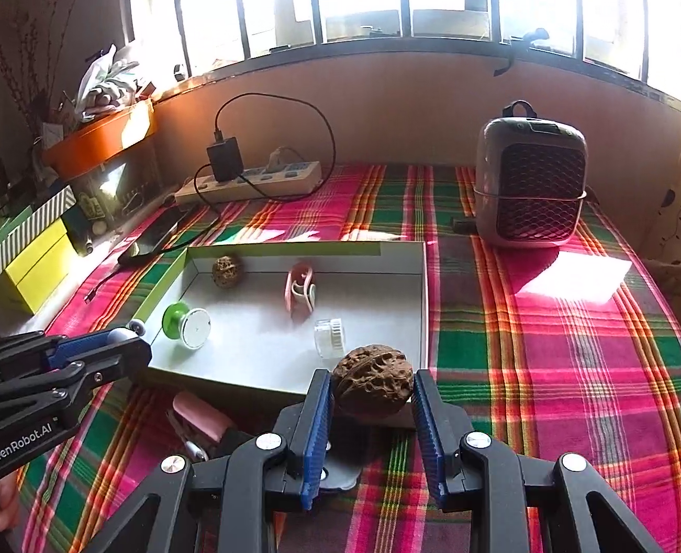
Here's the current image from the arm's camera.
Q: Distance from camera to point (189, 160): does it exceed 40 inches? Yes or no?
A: no
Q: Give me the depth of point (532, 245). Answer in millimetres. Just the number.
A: 285
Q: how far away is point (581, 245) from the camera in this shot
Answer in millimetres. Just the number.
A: 294
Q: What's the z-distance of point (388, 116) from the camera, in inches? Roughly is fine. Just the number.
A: 19
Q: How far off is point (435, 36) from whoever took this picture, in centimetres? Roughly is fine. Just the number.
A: 39
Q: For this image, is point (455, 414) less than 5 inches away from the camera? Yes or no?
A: yes
